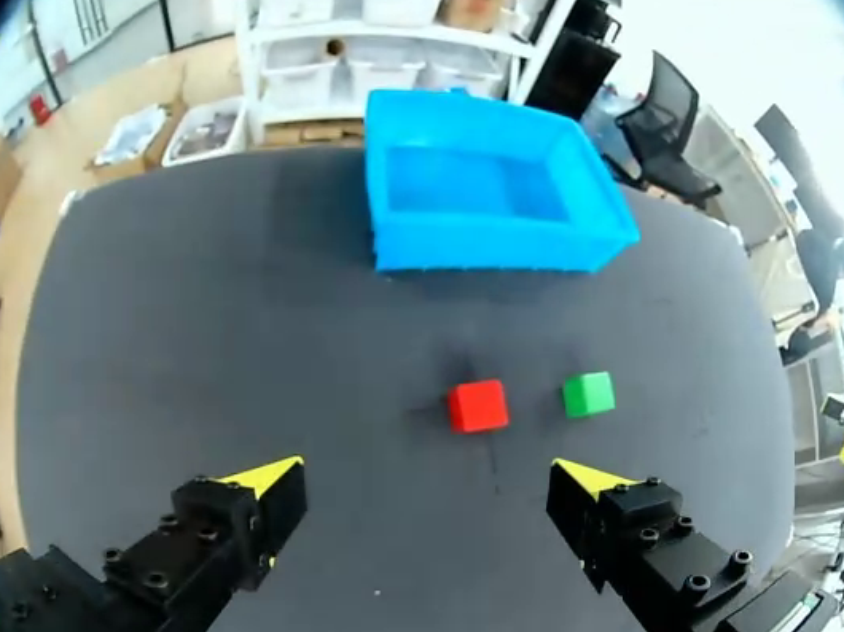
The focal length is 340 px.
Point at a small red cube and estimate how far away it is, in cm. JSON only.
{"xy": [478, 408], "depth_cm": 21.2}
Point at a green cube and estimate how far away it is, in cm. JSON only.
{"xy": [588, 392], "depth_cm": 23.3}
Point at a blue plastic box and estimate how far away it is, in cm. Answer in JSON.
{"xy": [478, 182], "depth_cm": 31.4}
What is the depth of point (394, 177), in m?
0.294
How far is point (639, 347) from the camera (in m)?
0.296
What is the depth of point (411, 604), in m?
0.186
